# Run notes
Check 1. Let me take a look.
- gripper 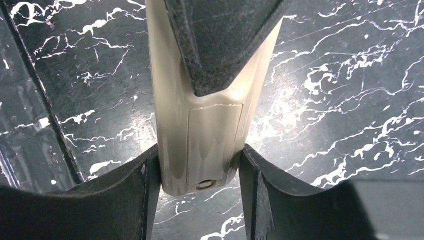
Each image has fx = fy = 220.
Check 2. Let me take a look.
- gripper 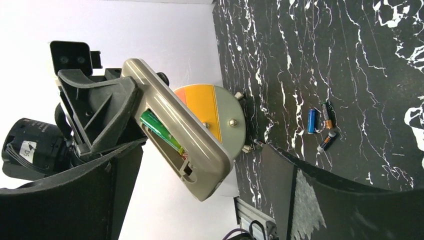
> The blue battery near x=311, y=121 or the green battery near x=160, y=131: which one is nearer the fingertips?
Closer one's the green battery.
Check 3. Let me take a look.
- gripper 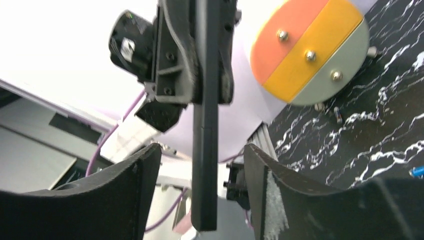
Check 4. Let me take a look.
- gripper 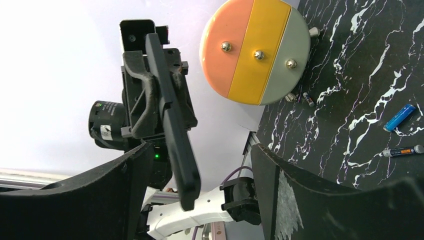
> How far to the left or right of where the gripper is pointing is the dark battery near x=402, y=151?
I'd say 10 inches to the right.
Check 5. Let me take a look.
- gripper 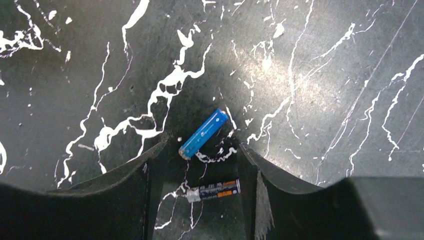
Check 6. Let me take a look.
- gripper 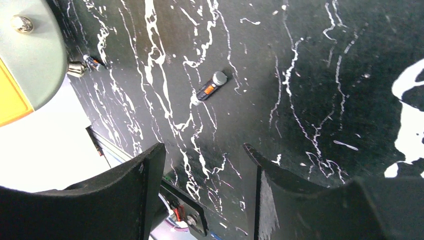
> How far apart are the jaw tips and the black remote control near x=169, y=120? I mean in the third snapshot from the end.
roughly 1 inch
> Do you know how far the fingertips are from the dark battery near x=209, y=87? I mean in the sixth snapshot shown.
Roughly 2 inches.
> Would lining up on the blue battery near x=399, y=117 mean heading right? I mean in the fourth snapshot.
yep
